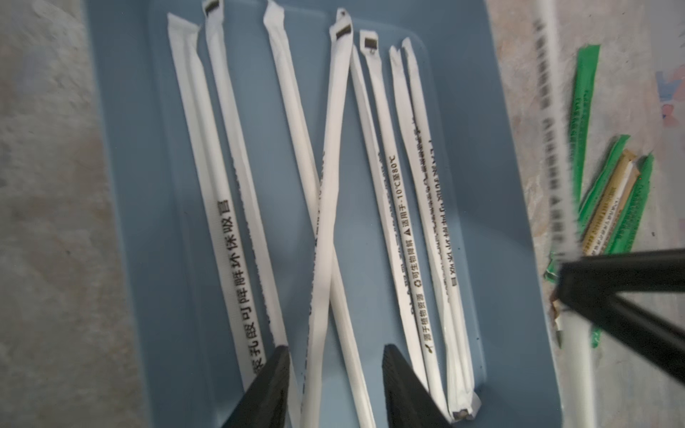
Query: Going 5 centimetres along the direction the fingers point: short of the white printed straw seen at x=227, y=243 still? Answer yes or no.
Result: no
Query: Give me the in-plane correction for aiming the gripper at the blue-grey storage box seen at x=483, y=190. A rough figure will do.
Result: right 9 centimetres, up 3 centimetres
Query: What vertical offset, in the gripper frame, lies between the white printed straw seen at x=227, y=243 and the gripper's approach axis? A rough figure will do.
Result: up 3 centimetres
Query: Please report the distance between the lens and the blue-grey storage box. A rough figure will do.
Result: 15 centimetres
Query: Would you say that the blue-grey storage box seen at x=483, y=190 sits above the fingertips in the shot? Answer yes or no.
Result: yes
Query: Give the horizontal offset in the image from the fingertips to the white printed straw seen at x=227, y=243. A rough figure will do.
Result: left 5 centimetres
